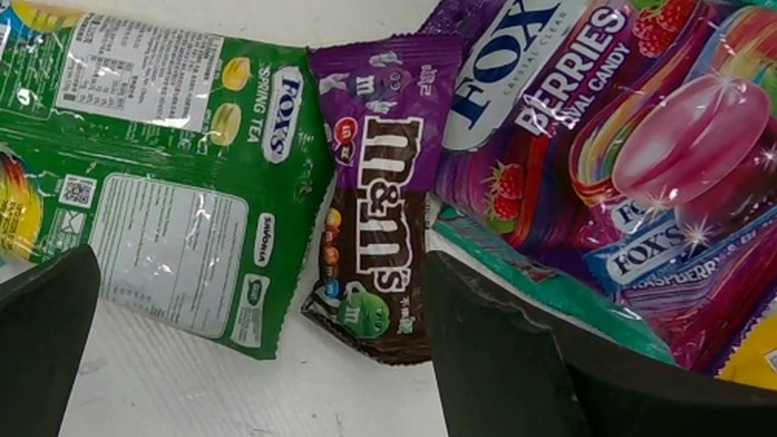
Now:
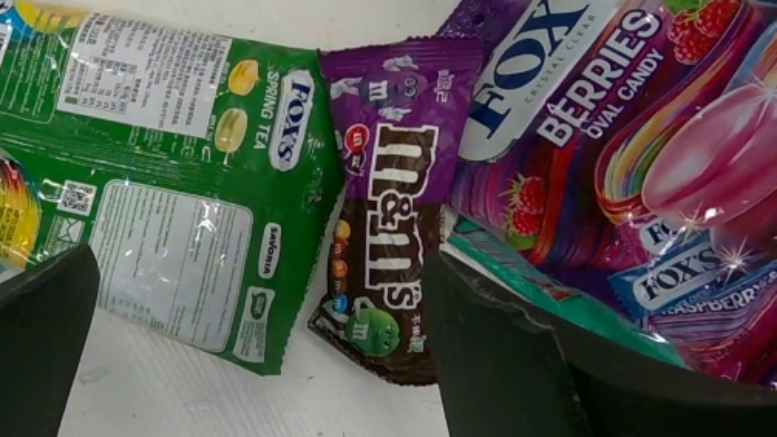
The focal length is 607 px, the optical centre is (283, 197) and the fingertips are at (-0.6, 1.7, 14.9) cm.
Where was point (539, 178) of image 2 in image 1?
[518, 165]
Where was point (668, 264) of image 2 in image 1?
[637, 242]
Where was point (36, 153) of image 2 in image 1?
[37, 148]
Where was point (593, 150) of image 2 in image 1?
[567, 138]
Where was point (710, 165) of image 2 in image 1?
[673, 149]
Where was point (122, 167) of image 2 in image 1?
[121, 161]
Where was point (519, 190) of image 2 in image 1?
[500, 177]
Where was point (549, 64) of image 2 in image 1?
[524, 58]
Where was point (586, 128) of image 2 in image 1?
[560, 118]
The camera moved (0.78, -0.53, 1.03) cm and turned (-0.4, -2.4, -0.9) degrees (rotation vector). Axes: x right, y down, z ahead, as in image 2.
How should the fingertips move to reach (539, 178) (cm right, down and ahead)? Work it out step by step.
Match in image 1: (518, 165)
Lens distortion: small
Corrected for the turn = (518, 165) rotated by (0.4, 2.4, 0.9) degrees = (548, 164)
Parallax in y = 164 - 178 = -14 px
Pixels from centre = 164 - 197 = -33 px
Depth = (focal length * move down - pixels from centre * move ahead) / parallax = (607 * (-0.53) - (-33) * 1.03) / (-14) = (-321.71 - (-33.99)) / (-14) = -287.72 / (-14) = 20.6 cm
Right of the camera = (x - centre x) * depth / focal length = (539 - 283) * 20.6 / 607 = 8.7 cm
Down from the camera = (y - centre y) * depth / focal length = (178 - 197) * 20.6 / 607 = -0.6 cm
From the fingertips = (right, down, depth) - fingertips = (8.7, -0.6, 20.6) - (-0.6, 1.7, 14.9) = (9.3, -2.3, 5.7) cm
Between the fingers? no
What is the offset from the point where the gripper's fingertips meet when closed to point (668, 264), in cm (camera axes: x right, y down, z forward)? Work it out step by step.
Match in image 1: (637, 242)
Lens distortion: small
Corrected for the turn = (637, 242) rotated by (0.4, 2.4, 0.9) degrees = (671, 245)
Parallax in y = 245 - 264 = -19 px
Pixels from centre = 245 - 197 = 48 px
Depth = (focal length * move down - pixels from centre * move ahead) / parallax = (607 * (-0.53) - 48 * 1.03) / (-19) = (-321.71 - 49.44) / (-19) = -371.15 / (-19) = 19.5 cm
Right of the camera = (x - centre x) * depth / focal length = (668 - 283) * 19.5 / 607 = 12.4 cm
Down from the camera = (y - centre y) * depth / focal length = (264 - 197) * 19.5 / 607 = 2.2 cm
From the fingertips = (right, down, depth) - fingertips = (12.4, 2.2, 19.5) - (-0.6, 1.7, 14.9) = (13.0, 0.5, 4.6) cm
Between the fingers? no
